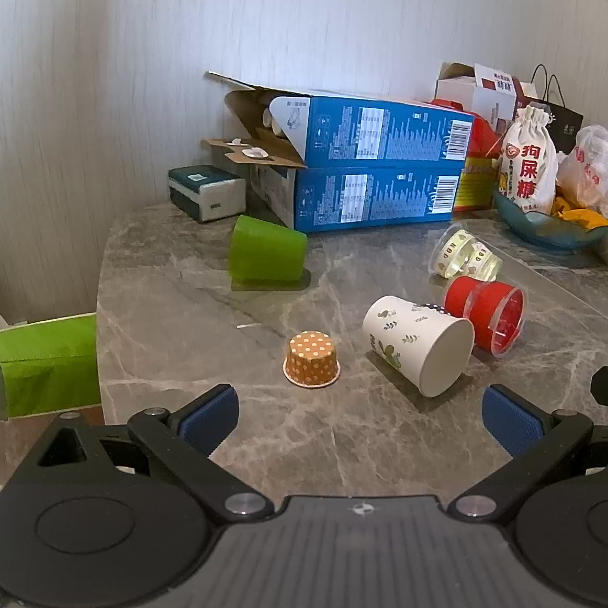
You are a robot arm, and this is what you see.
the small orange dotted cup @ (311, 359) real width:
43 millimeters
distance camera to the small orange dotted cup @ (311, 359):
307 millimeters
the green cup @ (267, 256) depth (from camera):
420 millimeters
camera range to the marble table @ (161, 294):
407 millimeters
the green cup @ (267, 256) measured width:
85 millimeters
